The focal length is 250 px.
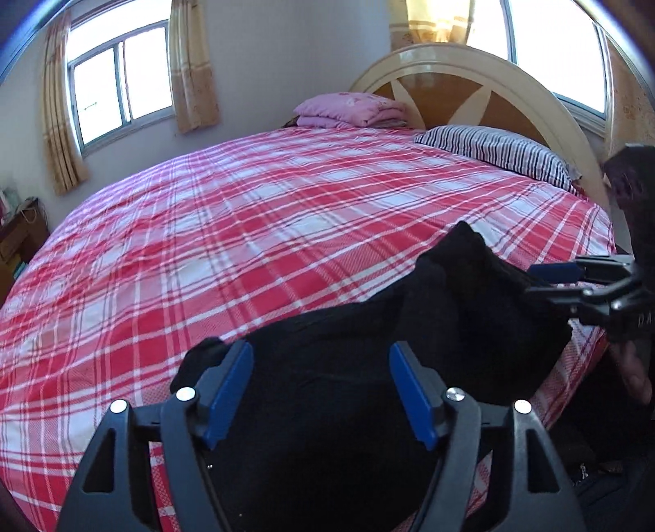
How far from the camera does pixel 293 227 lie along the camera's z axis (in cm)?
33.7

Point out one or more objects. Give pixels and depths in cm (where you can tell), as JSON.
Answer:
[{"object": "striped pillow", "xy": [496, 148], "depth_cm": 57.9}, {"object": "bed", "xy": [253, 228], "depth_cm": 34.7}, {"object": "curved headboard", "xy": [471, 77]}]

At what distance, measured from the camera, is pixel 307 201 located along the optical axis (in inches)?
15.80

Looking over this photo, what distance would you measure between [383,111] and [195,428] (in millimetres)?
1370

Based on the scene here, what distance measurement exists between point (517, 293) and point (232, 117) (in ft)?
7.601

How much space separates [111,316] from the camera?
0.222 m

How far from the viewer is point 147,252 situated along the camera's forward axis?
0.324 m

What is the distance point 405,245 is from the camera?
28.0 cm

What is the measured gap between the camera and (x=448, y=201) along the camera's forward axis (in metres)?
0.368

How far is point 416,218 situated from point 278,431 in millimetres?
309

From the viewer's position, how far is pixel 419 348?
5.40 inches

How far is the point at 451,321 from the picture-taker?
149 mm

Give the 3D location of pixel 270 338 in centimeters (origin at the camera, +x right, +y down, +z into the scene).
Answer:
(-3.1, 3.7, 15.3)

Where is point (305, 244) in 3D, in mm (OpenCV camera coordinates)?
(-18, -43, 303)

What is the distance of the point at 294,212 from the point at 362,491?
0.356 m

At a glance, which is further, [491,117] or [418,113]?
[418,113]

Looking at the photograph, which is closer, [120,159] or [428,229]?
[428,229]

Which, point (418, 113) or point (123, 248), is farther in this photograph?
point (418, 113)
